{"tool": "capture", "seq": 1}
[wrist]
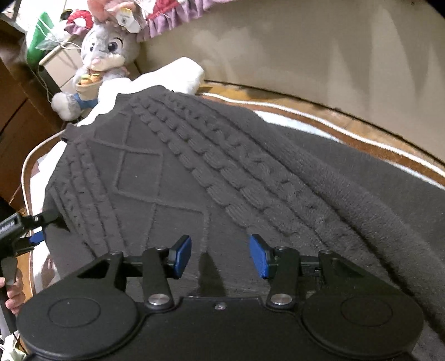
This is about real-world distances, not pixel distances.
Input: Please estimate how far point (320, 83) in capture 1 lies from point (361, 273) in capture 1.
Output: Approximately 0.285 m.
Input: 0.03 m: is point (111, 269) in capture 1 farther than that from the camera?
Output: yes
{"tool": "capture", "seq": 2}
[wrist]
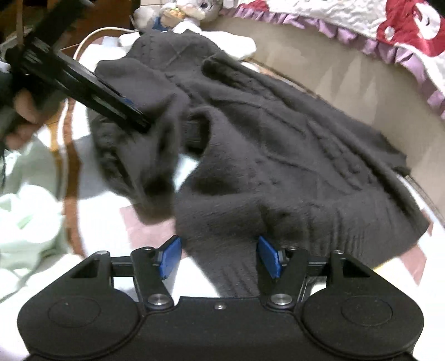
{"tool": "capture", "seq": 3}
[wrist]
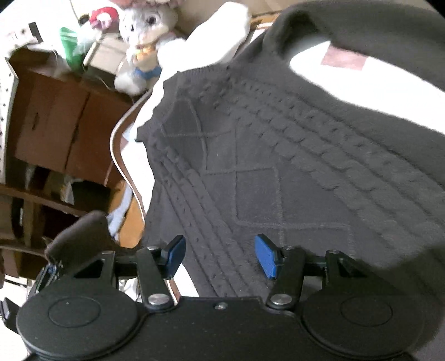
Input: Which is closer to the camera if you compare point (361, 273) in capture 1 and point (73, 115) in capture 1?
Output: Point (361, 273) in capture 1 is the nearer one.
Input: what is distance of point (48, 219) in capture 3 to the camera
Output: Around 0.896 m.
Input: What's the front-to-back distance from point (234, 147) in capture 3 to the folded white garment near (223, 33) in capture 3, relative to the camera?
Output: About 0.064 m.
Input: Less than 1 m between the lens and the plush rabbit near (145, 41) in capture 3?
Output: yes
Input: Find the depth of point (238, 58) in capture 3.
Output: It's roughly 0.312 m from the lens.
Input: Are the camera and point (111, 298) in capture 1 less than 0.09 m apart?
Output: yes
